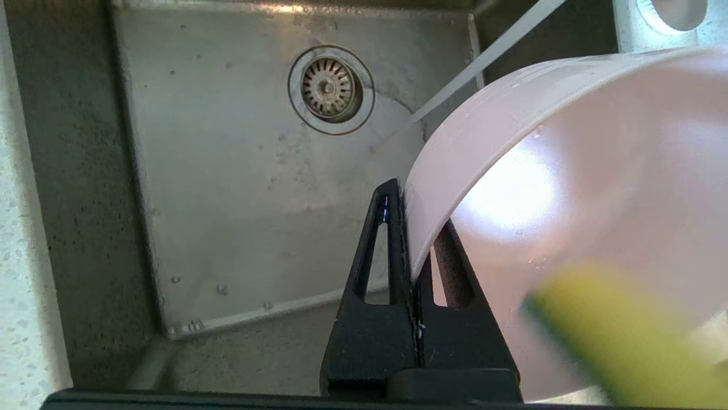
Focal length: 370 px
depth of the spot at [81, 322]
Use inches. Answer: It's about 9.3 inches away.
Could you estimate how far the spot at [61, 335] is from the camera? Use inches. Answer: Approximately 8.3 inches.
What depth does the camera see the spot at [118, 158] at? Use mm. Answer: Roughly 360 millimeters from the viewpoint.
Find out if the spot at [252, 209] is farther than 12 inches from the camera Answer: yes
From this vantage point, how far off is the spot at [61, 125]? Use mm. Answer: 252 millimeters, roughly.
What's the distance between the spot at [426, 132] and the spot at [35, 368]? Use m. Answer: Roughly 0.483 meters.
